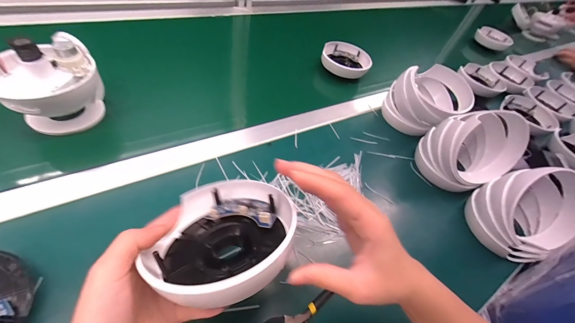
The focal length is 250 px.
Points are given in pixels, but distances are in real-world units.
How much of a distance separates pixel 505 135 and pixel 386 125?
18.6cm

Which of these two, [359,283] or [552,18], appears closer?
[359,283]

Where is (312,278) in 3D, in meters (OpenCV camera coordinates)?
(0.018, 0.084, 0.180)

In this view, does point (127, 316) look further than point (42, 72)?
No

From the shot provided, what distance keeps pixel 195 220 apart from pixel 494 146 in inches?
19.02

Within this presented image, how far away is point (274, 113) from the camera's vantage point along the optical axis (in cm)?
109.6

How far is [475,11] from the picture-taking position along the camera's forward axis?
4.434 feet

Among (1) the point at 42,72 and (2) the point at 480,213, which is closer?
(1) the point at 42,72

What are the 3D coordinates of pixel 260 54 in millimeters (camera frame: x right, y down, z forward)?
(-106, -417, 980)

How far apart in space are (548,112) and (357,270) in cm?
74.3

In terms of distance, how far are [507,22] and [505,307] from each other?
57.77 inches

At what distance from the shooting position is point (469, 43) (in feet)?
3.159

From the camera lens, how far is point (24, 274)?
238 mm

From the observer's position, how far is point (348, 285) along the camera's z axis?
0.176 meters

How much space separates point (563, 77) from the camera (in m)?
0.791

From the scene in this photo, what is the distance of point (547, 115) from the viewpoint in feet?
1.980

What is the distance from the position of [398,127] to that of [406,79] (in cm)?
9.2

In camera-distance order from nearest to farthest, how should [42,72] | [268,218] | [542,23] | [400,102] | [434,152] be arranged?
1. [268,218]
2. [42,72]
3. [434,152]
4. [400,102]
5. [542,23]

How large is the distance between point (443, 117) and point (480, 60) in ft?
2.185

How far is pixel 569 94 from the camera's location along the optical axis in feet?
2.464

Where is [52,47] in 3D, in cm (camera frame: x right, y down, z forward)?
(-30.1, -14.6, 32.2)

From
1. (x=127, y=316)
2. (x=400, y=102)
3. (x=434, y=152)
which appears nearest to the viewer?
(x=127, y=316)

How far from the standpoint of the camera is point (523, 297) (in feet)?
1.074
